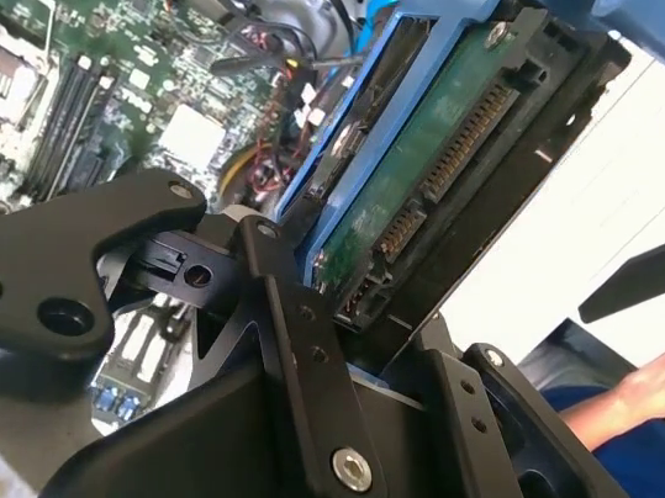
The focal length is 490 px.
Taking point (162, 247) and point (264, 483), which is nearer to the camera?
point (264, 483)

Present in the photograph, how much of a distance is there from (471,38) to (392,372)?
7.7 centimetres

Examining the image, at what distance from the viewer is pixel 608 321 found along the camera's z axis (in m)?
0.755

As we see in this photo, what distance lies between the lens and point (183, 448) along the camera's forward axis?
6.4 cm

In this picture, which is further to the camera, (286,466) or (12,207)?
(12,207)

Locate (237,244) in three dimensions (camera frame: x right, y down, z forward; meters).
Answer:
(-0.022, -0.001, 0.112)

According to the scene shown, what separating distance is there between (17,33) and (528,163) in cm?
45.8

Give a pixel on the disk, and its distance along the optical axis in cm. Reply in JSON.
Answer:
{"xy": [427, 163], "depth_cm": 10.3}

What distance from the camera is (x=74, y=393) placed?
0.216ft

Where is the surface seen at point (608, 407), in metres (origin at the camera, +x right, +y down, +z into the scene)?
(0.481, 0.276, 0.853)

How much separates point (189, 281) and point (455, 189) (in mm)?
62

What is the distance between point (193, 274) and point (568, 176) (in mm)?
484

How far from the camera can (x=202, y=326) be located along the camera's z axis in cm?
11.0

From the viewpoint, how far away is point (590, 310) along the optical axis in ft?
2.438

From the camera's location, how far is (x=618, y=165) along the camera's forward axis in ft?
1.637

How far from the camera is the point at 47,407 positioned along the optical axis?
64mm

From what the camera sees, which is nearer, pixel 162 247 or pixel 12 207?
pixel 162 247

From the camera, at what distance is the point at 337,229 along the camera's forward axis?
125mm
